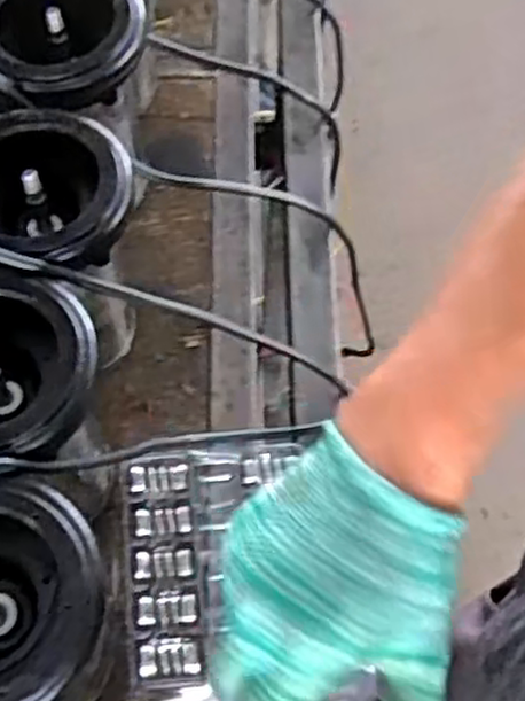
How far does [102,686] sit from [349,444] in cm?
28.2

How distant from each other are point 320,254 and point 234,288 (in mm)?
78

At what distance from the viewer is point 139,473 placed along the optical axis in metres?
0.590

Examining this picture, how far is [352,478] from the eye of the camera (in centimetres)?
36.0

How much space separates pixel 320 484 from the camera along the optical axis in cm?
36.9

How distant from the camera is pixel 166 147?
74.9 centimetres

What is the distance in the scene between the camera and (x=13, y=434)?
42.8cm

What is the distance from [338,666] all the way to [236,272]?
415mm

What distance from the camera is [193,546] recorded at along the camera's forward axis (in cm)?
57.1

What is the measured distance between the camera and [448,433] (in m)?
0.363

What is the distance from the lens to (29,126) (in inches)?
20.74

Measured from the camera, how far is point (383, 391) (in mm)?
383

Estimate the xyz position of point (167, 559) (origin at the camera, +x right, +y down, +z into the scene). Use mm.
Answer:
(-64, 140, 565)

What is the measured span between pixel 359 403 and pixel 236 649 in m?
0.118

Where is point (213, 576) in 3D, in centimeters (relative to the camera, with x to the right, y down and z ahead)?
(-3.3, 15.1, 56.3)

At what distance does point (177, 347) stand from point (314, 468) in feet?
0.989

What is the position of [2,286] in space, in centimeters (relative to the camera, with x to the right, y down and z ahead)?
(-14.8, -3.6, 47.3)
